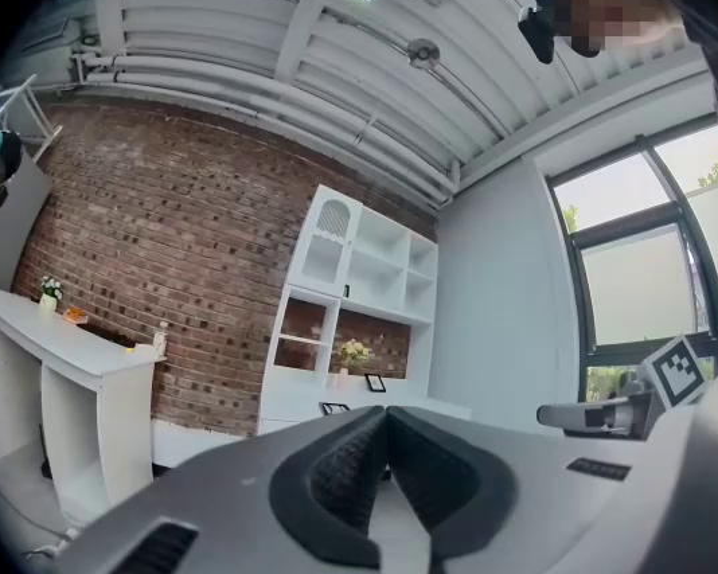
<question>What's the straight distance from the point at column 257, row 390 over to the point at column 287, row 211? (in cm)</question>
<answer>116.9cm</answer>
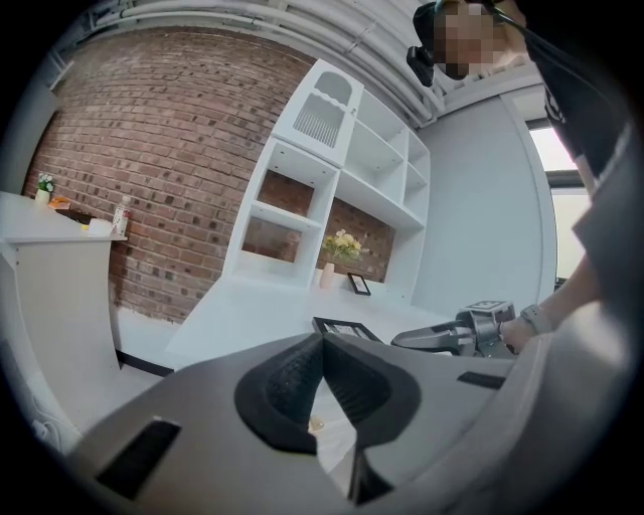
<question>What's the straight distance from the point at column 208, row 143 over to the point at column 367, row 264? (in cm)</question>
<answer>121.9cm</answer>
